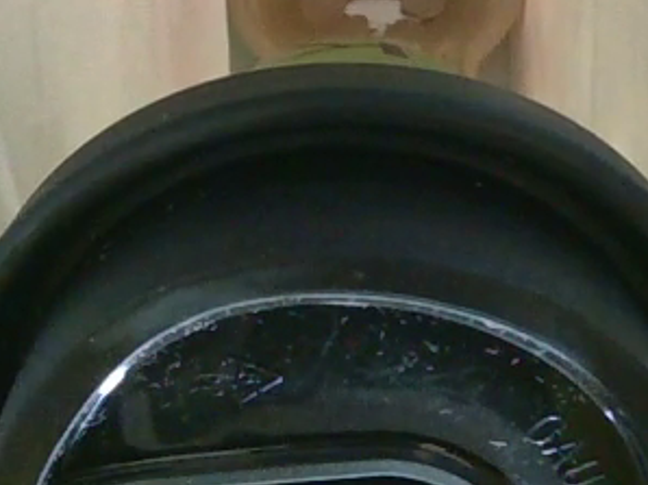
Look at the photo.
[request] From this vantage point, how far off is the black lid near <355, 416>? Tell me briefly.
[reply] 72 mm or so.
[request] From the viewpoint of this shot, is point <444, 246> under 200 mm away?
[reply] yes
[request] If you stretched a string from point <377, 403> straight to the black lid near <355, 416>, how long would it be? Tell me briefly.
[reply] It's about 2 mm.
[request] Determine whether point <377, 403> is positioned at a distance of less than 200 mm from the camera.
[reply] yes
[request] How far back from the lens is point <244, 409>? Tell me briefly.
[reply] Its depth is about 72 mm.
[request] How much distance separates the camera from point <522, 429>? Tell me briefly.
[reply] That's 72 mm.
